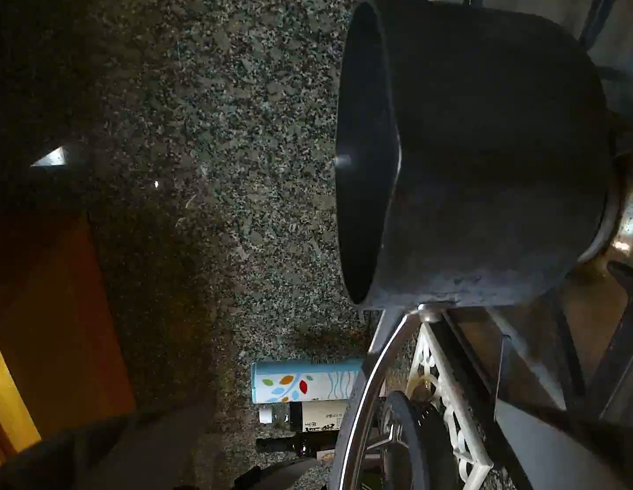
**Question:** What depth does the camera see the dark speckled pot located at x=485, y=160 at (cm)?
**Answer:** 14.7 cm

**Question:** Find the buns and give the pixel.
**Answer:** not in the image

